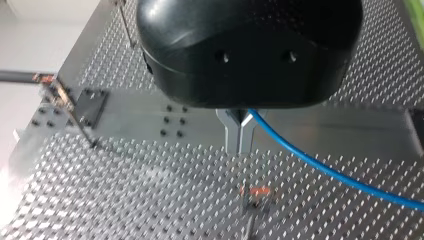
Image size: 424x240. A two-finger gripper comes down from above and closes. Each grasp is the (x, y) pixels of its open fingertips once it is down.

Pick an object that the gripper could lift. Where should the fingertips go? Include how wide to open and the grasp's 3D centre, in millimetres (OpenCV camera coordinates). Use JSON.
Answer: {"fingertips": [[48, 110], [77, 97]], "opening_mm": 46, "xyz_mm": [-243, -41, 488]}

